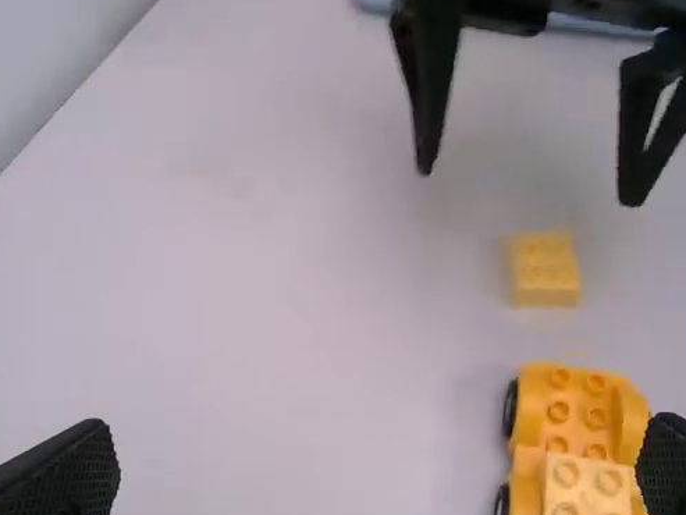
Distance of the spot at pixel [343, 457] from the lens? In m, please. Answer in a sentence.

The spot at pixel [343, 457] lies at roughly 0.260 m from the camera.

What's the distance from my viewpoint to the spot at pixel [227, 178]? In m, please. Answer in a sentence.

The distance between the camera and the spot at pixel [227, 178] comes out to 0.376 m.

What distance separates the spot at pixel [36, 454] from the camera? In m, please. Answer in a sentence.

The depth at the spot at pixel [36, 454] is 0.080 m.

Report the depth value at the spot at pixel [637, 52]. In m, please. Answer in a sentence.

The spot at pixel [637, 52] is at a depth of 0.417 m.

